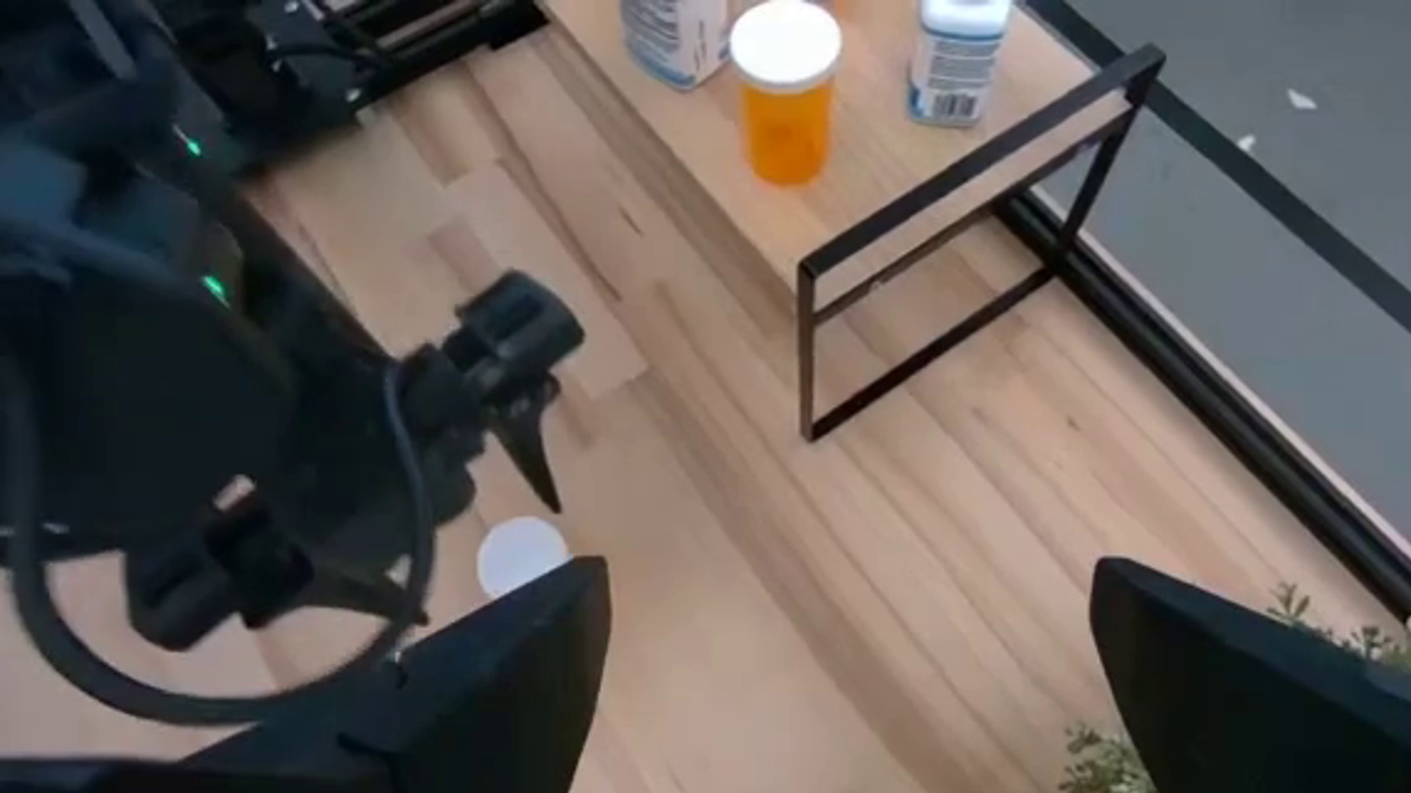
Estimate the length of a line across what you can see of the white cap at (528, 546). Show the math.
Physical size ≈ 4.3 cm
Edge pixels: (477, 572), (556, 532)
Size in pixels = sqrt((556 - 477)^2 + (572 - 532)^2) = 89 px
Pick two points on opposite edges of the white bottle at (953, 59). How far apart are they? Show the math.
Physical size ≈ 3.6 cm
Edge pixels: (915, 54), (995, 66)
Size in pixels = sqrt((995 - 915)^2 + (66 - 54)^2) = 81 px
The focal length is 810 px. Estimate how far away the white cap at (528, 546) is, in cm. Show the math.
Distance = focal length * physical size / size in pixels = 810 * 4.3 / 89 = 39.1 cm
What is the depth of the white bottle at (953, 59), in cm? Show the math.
Distance = focal length * physical size / size in pixels = 810 * 3.6 / 81 = 36.0 cm
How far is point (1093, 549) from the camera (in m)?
0.463
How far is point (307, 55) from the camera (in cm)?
55.5
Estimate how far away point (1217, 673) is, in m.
0.081
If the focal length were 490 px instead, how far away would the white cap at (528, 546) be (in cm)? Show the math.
Distance = focal length * physical size / size in pixels = 490 * 4.3 / 89 = 23.7 cm
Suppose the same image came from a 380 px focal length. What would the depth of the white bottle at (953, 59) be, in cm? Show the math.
Distance = focal length * physical size / size in pixels = 380 * 3.6 / 81 = 16.9 cm
